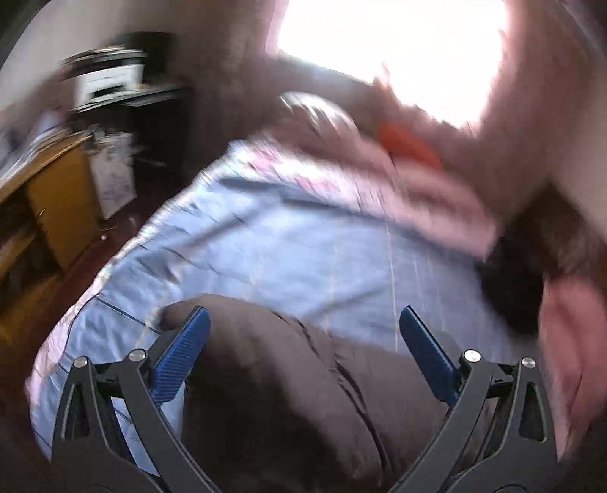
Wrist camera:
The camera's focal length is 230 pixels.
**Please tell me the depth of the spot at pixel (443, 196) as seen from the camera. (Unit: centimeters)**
Approx. 103.6cm

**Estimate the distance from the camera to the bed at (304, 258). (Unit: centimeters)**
Approx. 53.6cm

